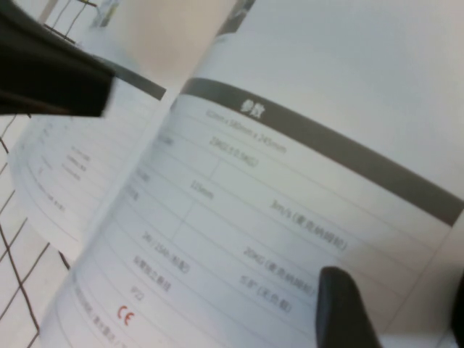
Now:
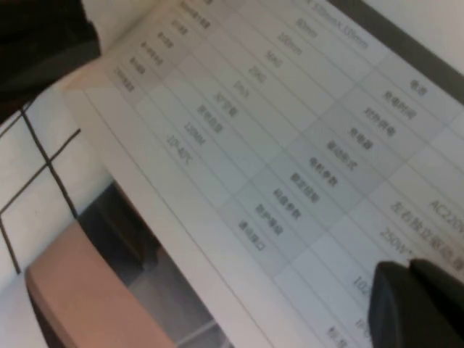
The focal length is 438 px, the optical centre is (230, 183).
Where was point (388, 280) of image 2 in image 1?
on the gripper
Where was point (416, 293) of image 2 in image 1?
on the gripper
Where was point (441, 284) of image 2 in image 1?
on the gripper
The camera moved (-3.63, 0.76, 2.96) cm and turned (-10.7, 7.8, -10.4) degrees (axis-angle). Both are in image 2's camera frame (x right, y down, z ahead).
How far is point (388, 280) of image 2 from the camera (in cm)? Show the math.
Same point in image 1: it moves with the camera, so can't triangulate
Estimated depth ≈ 10.6 cm
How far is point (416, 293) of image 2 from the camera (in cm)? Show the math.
Same point in image 1: it moves with the camera, so can't triangulate
Estimated depth ≈ 10.0 cm
